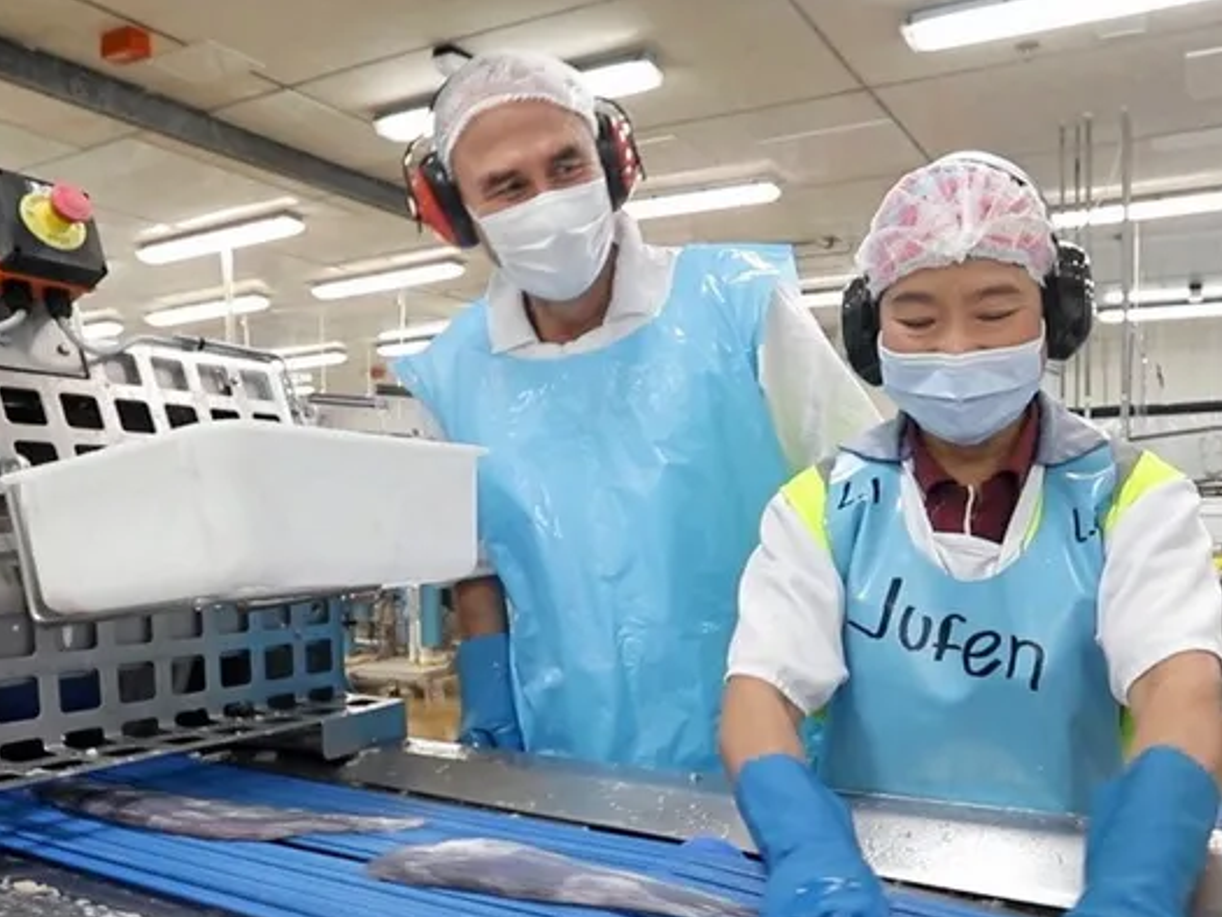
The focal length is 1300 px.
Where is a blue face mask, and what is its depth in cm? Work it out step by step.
Pixel: (964, 389)
Edge pixels: (885, 392), (1041, 385)
Size in pixels = √((1041 − 885)² + (392 − 385)²) = 156 px
Physical size ≈ 14.3 cm
Depth = focal length × physical size ÷ size in pixels = 1300 × 14.3 ÷ 156 = 119.2 cm
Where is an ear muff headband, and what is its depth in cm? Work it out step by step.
Pixel: (1055, 303)
Edge pixels: (839, 331), (1092, 282)
Size in pixels = √((1092 − 839)² + (331 − 282)²) = 258 px
Physical size ≈ 24.5 cm
Depth = focal length × physical size ÷ size in pixels = 1300 × 24.5 ÷ 258 = 123.4 cm
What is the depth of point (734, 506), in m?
1.565
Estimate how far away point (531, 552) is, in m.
1.541
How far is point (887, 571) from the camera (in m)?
1.204
